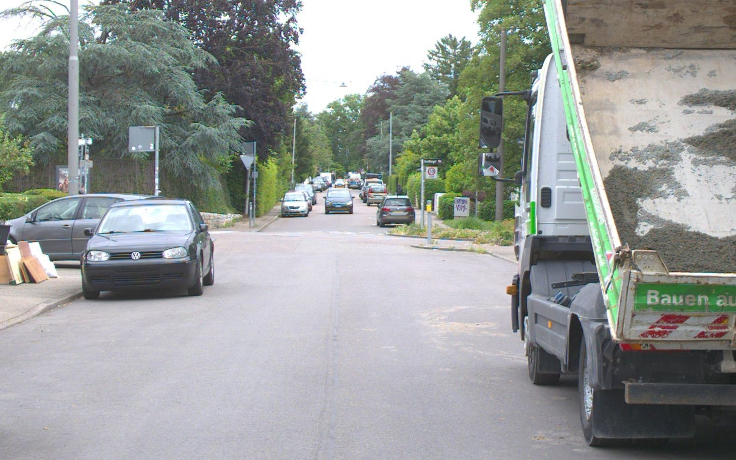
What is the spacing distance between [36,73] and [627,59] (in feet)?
222

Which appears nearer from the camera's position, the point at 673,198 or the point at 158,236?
the point at 673,198

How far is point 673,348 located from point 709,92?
2.74 metres

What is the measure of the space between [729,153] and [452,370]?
186 inches

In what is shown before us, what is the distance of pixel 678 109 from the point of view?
10028mm

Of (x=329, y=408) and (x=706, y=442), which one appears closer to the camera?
(x=706, y=442)

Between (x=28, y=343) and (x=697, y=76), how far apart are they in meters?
8.75

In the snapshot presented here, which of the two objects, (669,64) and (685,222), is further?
(669,64)

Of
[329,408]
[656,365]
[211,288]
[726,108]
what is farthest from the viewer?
[211,288]

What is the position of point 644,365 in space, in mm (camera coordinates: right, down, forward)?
(1433, 699, 8387)

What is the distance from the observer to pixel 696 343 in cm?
797

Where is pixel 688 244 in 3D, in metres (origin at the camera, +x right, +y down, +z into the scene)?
(1.73, 0.08, 8.72)

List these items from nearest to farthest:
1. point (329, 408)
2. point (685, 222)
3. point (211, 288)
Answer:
point (685, 222) < point (329, 408) < point (211, 288)

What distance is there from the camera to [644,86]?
33.4 feet

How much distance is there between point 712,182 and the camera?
930 cm

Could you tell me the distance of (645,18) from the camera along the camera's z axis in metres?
10.4

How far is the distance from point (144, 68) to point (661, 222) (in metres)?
64.2

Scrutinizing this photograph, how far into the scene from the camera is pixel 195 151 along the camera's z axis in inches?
2880

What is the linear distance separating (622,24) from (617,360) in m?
2.58

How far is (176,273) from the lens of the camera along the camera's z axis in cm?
2265

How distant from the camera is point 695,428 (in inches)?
347

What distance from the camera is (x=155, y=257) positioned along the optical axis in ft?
74.5

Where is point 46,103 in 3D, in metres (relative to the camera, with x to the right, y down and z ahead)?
(-13.88, -5.41, 69.25)
